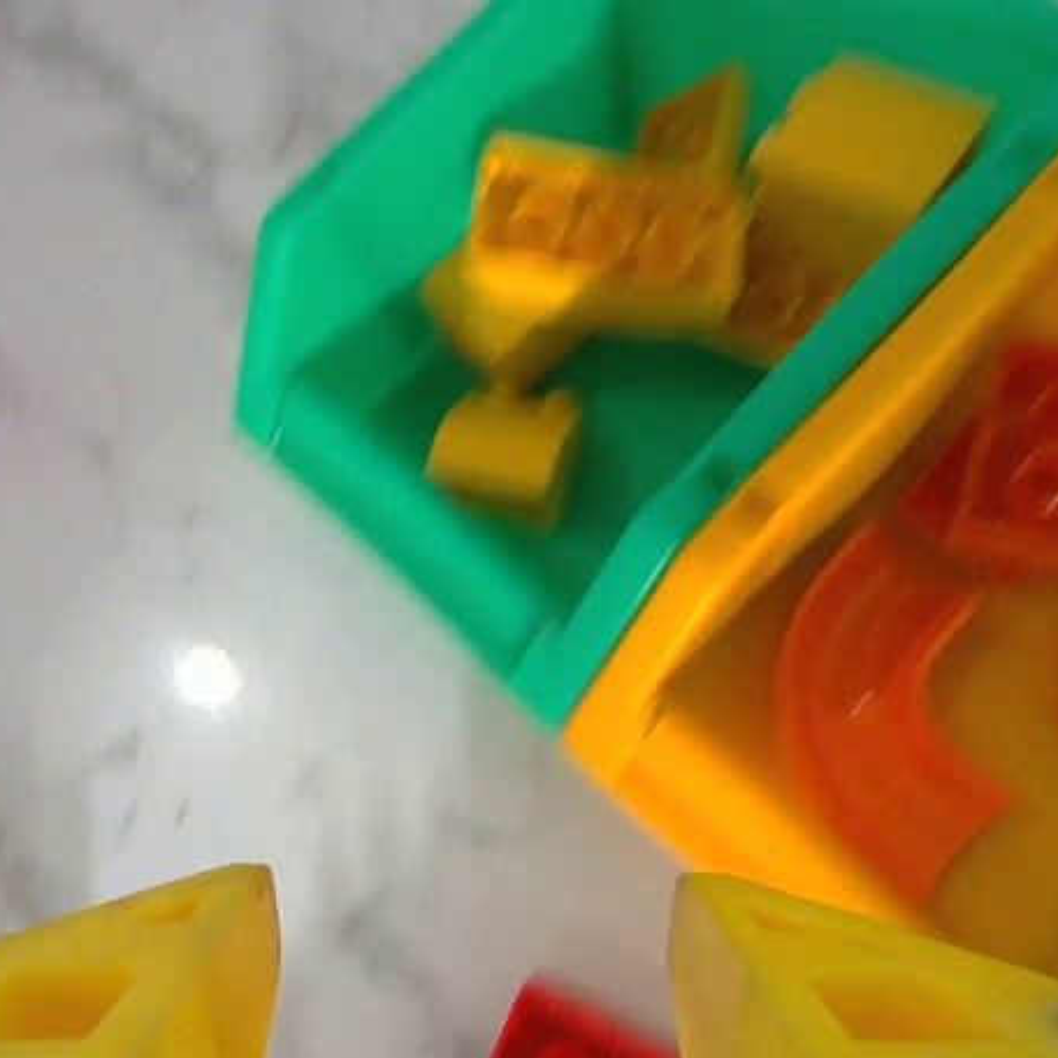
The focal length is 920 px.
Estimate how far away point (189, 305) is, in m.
0.298
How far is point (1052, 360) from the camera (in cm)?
20.1
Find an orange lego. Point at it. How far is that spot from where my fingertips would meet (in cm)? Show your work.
Where the fingertips would meet: at (476, 916), depth ≈ 9.3 cm
Orange lego: at (588, 237), depth ≈ 21.3 cm
Ahead = object depth - fingertip depth = 21.3 - 9.3 = 12.0 cm
Right of the fingertips ≈ 2.7 cm
Down from the fingertips ≈ -11.2 cm
Straight-line distance = √(ahead² + right² + down²) = √(12.0² + 2.7² + (-11.2)²) = 16.6 cm
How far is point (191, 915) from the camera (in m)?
0.079
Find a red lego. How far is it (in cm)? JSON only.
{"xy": [560, 1056], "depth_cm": 20.0}
